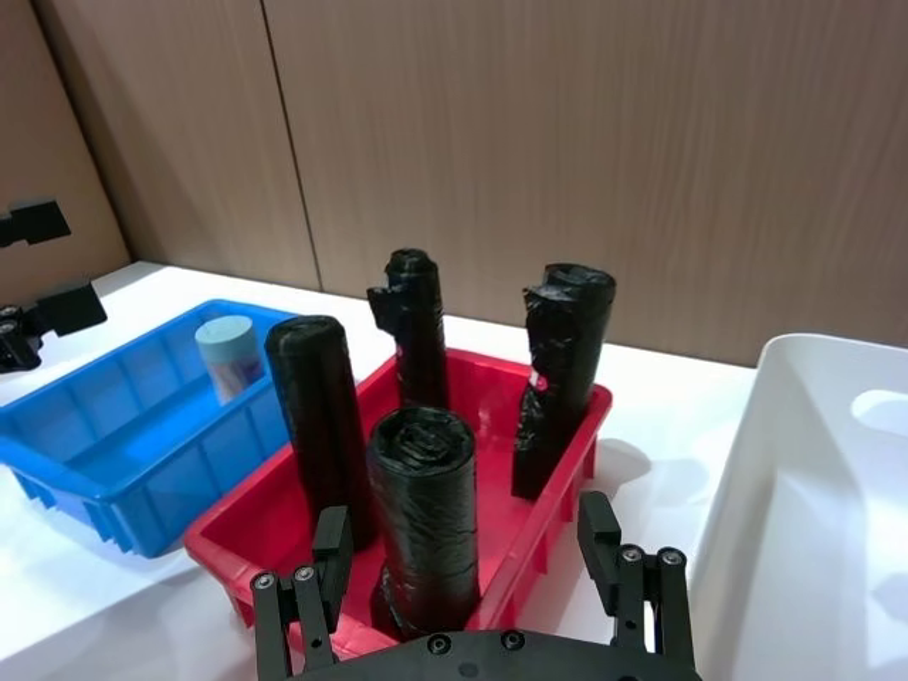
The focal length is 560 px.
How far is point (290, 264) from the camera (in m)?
0.75
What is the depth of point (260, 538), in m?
0.35
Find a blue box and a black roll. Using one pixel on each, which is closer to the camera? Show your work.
Blue box: pixel (128, 446), depth ~ 48.6 cm
Black roll: pixel (304, 346), depth ~ 30.0 cm
Compare the depths: 30.0 < 48.6
Closer to the camera: black roll
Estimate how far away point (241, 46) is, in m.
0.62
